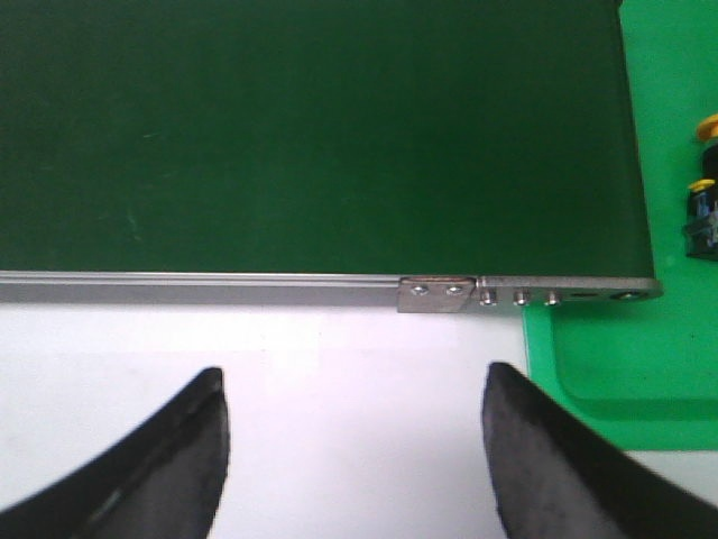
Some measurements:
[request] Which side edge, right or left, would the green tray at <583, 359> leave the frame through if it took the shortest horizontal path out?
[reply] right
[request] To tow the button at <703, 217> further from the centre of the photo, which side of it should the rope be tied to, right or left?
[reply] right
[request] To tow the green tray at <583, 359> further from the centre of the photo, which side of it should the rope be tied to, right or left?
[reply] right
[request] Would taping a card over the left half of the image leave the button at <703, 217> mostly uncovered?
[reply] yes
